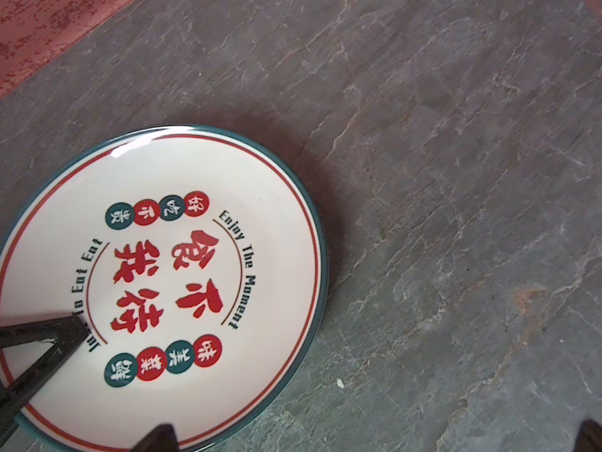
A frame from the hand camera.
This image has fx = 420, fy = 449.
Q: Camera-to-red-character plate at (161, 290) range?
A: 314 millimetres.
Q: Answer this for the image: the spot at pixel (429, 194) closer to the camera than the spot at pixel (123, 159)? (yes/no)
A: Yes.
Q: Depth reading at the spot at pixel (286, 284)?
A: 289 millimetres.
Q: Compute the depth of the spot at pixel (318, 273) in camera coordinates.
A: 274 millimetres.
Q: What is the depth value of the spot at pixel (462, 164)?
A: 277 millimetres.
